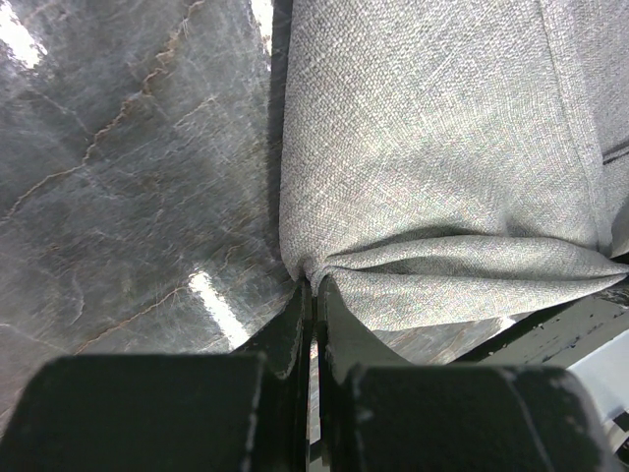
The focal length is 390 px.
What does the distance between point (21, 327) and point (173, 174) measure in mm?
66

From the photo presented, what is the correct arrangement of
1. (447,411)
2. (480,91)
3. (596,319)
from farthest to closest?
(596,319) → (480,91) → (447,411)

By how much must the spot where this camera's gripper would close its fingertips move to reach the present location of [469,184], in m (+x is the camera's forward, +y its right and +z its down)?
(0.006, 0.062, -0.040)

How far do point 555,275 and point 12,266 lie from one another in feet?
0.754

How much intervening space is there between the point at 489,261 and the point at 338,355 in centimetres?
12.5

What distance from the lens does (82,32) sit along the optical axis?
3.15 inches

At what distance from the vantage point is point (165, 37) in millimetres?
87

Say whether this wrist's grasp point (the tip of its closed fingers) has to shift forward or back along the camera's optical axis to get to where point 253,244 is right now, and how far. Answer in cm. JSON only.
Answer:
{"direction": "back", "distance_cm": 1.9}

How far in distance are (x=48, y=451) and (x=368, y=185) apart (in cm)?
11.5

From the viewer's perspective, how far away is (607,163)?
190mm

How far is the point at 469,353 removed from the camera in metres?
0.259

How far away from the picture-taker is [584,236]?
0.207 meters

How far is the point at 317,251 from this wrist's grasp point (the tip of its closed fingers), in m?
0.019

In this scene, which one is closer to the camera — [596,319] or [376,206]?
[376,206]

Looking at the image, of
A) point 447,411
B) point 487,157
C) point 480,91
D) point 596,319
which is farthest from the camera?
point 596,319

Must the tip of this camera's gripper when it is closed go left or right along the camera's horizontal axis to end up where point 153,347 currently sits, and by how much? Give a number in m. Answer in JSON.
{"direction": "left", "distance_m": 0.059}

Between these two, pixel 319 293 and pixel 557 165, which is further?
pixel 557 165

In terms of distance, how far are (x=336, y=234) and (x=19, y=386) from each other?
0.381 ft

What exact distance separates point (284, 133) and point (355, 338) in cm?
6.0

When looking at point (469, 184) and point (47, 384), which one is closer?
point (47, 384)

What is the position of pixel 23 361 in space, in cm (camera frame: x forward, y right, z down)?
(12.0, -9.3, 3.9)

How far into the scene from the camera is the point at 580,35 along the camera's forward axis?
0.138 meters

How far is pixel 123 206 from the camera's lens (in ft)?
0.344

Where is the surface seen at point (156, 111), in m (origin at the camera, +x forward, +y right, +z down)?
(0.095, -0.040, -0.031)

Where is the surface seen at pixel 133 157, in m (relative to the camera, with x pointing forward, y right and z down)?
(0.099, -0.048, -0.021)

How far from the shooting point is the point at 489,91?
0.439 ft

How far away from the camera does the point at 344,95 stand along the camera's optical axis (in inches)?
4.30
